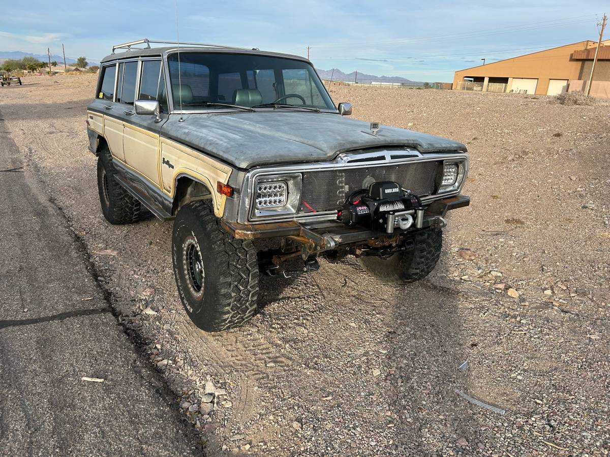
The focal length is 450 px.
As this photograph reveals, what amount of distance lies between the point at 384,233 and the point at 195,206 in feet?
4.58

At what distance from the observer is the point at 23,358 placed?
10.0 ft

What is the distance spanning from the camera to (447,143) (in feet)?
11.9

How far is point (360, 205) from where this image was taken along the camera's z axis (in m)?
3.01

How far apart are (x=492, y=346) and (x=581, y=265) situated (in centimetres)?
221

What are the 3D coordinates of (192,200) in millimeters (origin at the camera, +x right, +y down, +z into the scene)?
(-942, -236, 3730)

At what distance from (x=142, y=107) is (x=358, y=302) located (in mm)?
2548

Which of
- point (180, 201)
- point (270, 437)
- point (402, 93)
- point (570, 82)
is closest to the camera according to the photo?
point (270, 437)

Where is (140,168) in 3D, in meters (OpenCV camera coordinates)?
(-1.68, -0.61, 4.55)

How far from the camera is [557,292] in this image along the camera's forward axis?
171 inches

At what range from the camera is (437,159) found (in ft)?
11.5

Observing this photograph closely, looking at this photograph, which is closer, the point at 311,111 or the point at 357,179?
the point at 357,179

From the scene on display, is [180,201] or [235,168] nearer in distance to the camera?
[235,168]

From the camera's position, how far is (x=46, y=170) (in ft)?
28.9

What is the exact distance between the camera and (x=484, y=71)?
44.0 meters

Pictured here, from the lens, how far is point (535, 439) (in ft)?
8.35

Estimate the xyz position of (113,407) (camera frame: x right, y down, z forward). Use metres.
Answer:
(-1.15, 1.07, 2.67)

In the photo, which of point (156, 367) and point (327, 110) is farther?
point (327, 110)

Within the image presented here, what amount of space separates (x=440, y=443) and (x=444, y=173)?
2076 mm

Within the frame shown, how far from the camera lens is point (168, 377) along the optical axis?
2990mm

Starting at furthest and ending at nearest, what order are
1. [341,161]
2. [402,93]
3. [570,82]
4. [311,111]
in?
[570,82]
[402,93]
[311,111]
[341,161]

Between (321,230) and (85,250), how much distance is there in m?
3.28

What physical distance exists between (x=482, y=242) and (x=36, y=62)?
3222 inches
